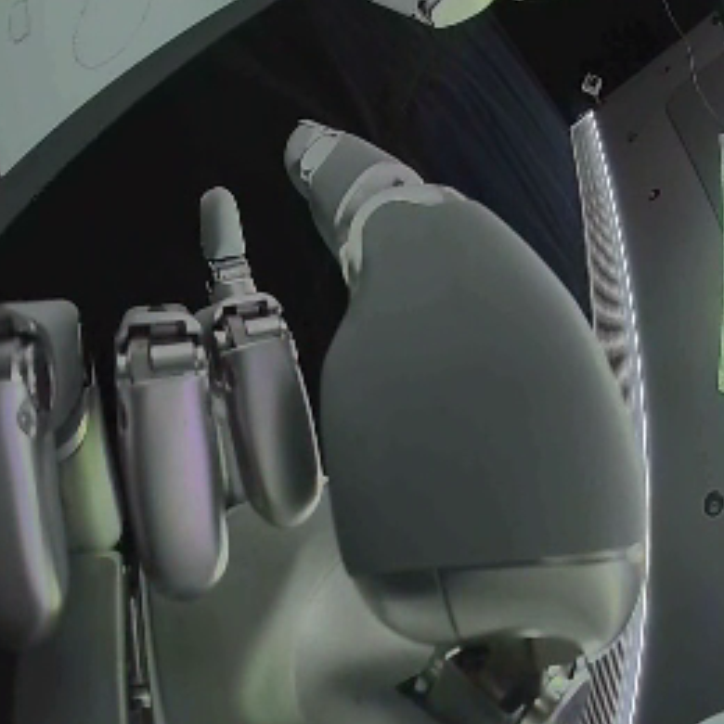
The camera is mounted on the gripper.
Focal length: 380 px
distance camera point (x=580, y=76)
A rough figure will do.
2.40 m
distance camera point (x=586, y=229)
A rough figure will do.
2.28 m
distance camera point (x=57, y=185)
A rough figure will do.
0.23 m
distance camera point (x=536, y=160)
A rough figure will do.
1.86 m
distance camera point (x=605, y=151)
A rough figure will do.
2.36 m
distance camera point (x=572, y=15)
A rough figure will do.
2.08 m
